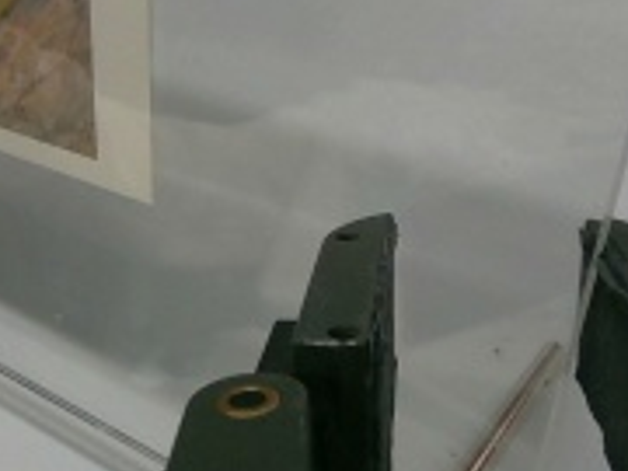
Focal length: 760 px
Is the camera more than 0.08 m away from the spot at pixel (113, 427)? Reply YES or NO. YES
